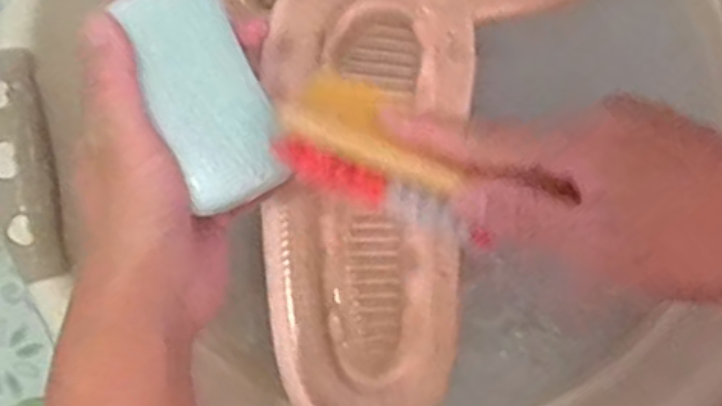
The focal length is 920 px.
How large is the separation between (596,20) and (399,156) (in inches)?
9.96

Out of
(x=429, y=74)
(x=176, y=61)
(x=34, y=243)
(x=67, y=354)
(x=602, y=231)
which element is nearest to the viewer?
(x=602, y=231)

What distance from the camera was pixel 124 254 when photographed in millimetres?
344

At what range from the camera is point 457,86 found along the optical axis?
19.82 inches

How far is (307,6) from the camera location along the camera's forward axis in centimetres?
48.9

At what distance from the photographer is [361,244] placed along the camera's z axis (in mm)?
474

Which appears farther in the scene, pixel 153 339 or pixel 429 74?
pixel 429 74

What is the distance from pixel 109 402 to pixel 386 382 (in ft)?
0.600

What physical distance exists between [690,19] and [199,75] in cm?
31.1

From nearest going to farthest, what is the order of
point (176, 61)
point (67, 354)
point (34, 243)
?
point (67, 354)
point (176, 61)
point (34, 243)

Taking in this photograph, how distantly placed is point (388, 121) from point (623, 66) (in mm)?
252

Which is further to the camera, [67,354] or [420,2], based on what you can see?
[420,2]

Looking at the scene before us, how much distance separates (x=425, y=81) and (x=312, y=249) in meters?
0.112

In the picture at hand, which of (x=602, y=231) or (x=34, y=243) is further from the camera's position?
(x=34, y=243)

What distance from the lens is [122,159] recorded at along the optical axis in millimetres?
349

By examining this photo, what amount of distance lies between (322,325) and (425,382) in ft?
0.203

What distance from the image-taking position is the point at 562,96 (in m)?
0.551

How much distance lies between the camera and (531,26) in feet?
1.785

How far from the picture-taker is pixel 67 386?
324mm

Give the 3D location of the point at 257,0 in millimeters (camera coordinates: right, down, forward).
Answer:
(-61, -120, 547)

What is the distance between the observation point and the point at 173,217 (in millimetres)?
356

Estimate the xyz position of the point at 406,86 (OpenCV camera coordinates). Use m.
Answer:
(0.024, -0.062, 0.491)

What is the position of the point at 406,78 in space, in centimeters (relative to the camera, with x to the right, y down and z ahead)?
(2.5, -6.7, 49.2)
